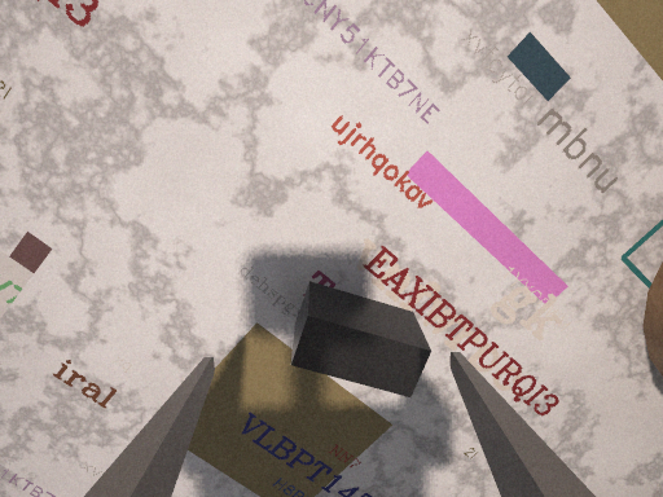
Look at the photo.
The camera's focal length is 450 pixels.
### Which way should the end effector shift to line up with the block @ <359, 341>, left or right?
right

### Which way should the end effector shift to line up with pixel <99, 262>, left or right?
left

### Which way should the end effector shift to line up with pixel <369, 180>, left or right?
right

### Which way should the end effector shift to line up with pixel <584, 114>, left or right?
right

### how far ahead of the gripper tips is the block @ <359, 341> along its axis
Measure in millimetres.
roughly 43 millimetres

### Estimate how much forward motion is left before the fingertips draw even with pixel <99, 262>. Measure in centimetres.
roughly 8 centimetres

